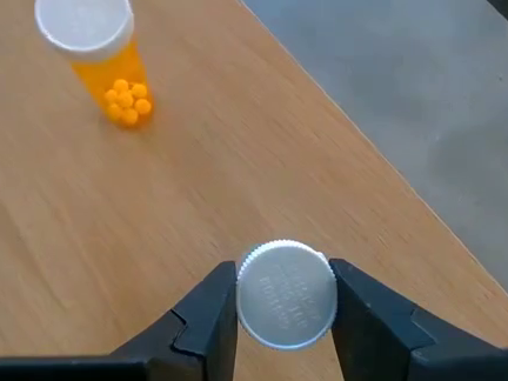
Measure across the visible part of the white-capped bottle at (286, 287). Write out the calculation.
True size ≈ 2.7 cm
Opposite edges: (286, 240), (286, 349)
Size in the image = 349 - 240 = 109 px
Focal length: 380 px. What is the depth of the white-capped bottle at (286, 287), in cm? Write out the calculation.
Depth = focal length × true size / size in the image = 380 × 2.7 / 109 = 9.4 cm
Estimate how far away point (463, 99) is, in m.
1.30
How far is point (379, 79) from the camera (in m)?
1.27
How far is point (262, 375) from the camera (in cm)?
15.5
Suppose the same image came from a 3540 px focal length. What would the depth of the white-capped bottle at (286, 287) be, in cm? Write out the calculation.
Depth = focal length × true size / size in the image = 3540 × 2.7 / 109 = 87.7 cm
